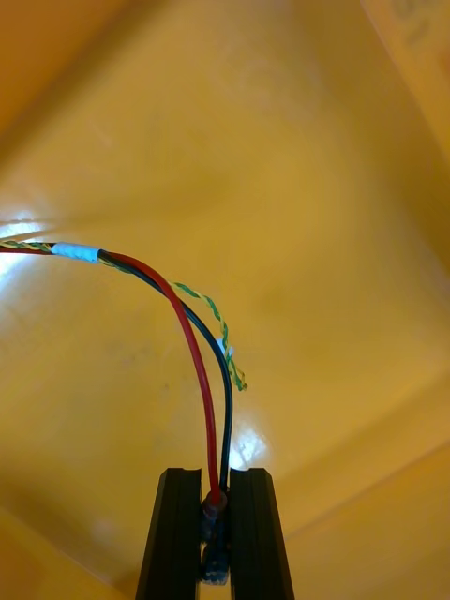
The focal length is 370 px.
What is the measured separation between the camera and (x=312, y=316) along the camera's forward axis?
7.25 inches

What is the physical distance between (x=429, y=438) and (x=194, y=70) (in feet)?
0.744

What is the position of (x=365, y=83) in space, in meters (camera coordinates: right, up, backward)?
(0.061, 0.089, -0.151)

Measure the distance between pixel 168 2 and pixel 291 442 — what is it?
0.708 feet

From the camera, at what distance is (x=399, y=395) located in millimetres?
201

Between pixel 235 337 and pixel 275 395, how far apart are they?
4.1 cm

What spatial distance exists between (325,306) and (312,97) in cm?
9.3

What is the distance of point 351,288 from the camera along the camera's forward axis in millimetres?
180

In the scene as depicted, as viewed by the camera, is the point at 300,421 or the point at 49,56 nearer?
the point at 49,56

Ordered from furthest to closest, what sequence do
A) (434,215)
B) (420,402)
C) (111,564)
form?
1. (111,564)
2. (420,402)
3. (434,215)

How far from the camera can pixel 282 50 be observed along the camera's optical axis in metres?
0.146

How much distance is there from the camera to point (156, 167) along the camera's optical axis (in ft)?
0.521

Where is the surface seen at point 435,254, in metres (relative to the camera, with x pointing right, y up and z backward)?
(0.105, 0.022, -0.176)

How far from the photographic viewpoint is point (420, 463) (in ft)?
0.707

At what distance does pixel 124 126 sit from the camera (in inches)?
6.03

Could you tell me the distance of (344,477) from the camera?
8.64 inches

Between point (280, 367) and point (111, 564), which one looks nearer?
point (280, 367)
